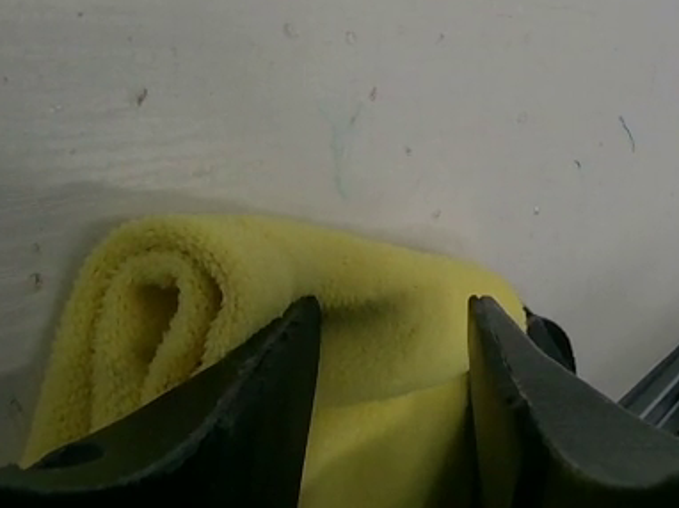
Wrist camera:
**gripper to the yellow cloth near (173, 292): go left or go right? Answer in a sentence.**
To bring the tool in line with the yellow cloth near (173, 292), nudge it left.

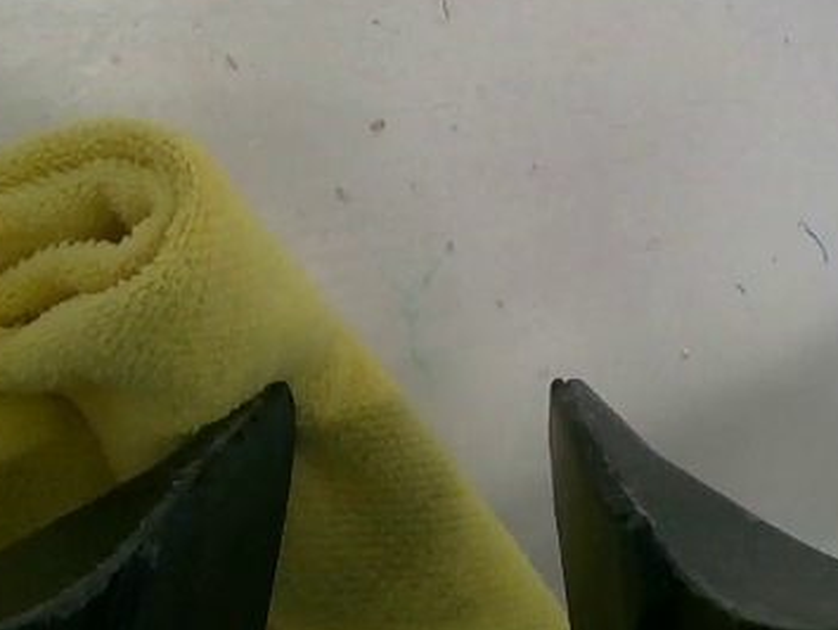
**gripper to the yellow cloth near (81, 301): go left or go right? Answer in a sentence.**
To bring the tool in line with the yellow cloth near (81, 301), nudge it left.

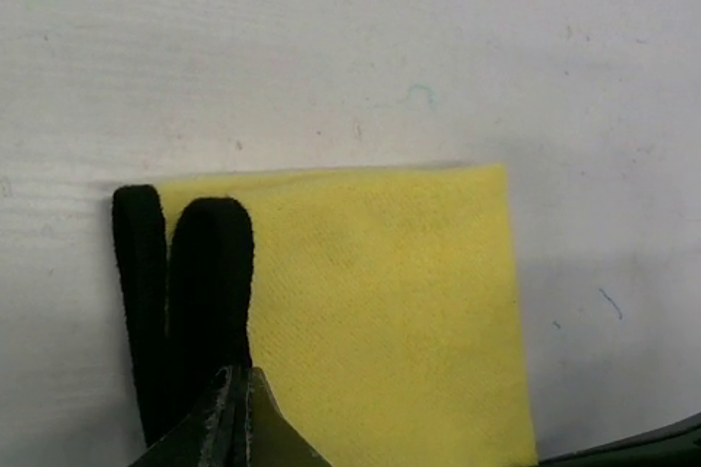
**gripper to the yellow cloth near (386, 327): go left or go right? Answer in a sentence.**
To bring the tool in line with the yellow cloth near (386, 327), nudge it right.

